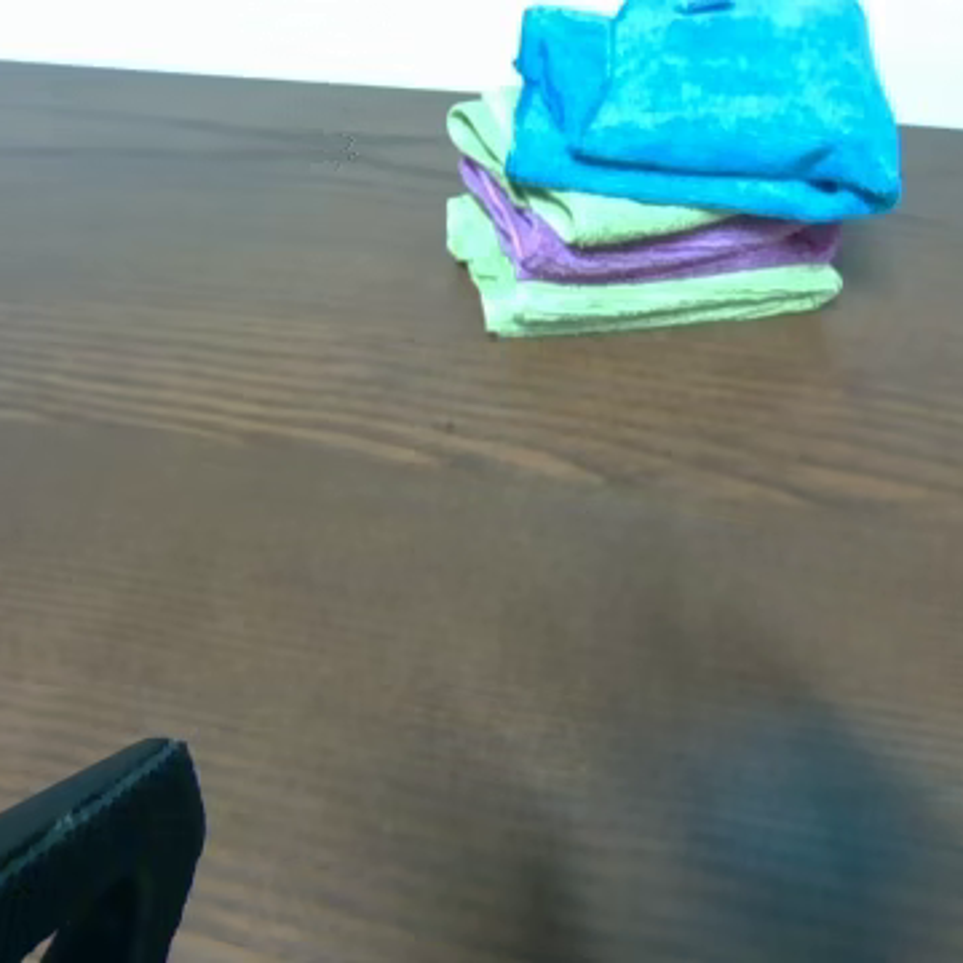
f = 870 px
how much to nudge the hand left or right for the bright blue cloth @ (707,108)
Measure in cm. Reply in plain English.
The left/right displacement of the bright blue cloth @ (707,108) relative to the tool tip is 4.3 centimetres right.
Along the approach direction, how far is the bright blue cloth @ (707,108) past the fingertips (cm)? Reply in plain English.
The fingertips would come level with the bright blue cloth @ (707,108) after a forward move of 28.4 centimetres.
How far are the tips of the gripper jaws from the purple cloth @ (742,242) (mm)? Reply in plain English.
From the fingertips, the distance to the purple cloth @ (742,242) comes to 303 millimetres.
